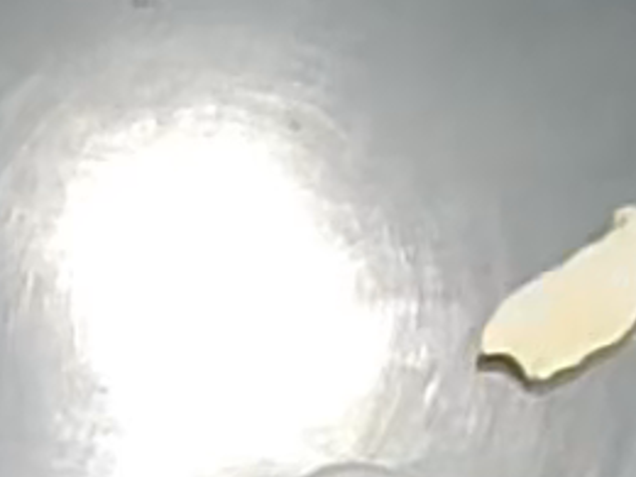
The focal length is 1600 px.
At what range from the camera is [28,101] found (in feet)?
1.423

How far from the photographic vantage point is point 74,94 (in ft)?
1.445

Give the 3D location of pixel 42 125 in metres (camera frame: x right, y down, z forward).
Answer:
(-0.075, -0.031, 0.431)

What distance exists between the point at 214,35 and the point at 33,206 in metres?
0.079

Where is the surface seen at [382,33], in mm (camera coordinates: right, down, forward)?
(19, -60, 473)

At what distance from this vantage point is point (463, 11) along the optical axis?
475mm

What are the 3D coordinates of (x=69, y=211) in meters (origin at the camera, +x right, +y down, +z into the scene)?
(-0.067, -0.007, 0.427)

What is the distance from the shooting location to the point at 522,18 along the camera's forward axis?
0.476 meters

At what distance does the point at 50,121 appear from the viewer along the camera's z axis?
0.433m

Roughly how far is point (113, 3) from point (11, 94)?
0.145ft

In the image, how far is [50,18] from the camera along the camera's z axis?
44.7 centimetres

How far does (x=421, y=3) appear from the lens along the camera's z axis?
1.556ft

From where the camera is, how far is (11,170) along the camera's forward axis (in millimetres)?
423

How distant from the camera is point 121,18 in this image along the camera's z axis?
455 mm
